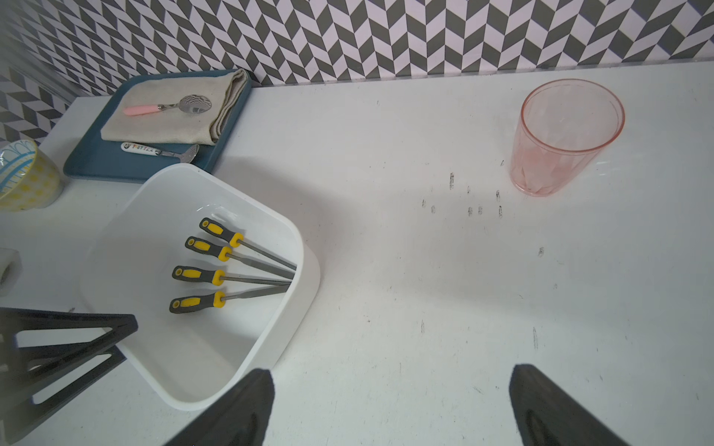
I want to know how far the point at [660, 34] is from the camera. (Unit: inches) ~11.3 inches
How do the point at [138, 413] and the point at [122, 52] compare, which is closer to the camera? the point at [138, 413]
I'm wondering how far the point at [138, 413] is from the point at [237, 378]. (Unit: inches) ~6.9 inches
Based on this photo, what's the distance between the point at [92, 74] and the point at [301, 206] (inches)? ~22.5 inches
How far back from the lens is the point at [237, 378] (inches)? ~7.5 inches
